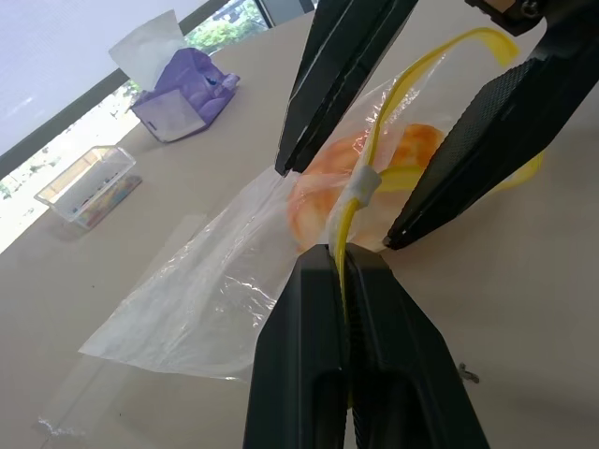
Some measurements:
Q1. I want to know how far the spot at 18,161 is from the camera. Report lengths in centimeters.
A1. It's roughly 63.7 centimeters from the lens.

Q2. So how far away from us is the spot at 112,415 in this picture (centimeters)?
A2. Approximately 19.3 centimeters.

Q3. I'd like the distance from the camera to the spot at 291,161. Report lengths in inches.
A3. Estimated at 3.9 inches.

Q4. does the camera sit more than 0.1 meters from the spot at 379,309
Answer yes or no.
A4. no

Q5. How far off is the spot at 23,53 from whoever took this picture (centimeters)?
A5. The spot at 23,53 sits about 62.9 centimeters away.

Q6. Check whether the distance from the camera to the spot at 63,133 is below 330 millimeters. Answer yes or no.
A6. no

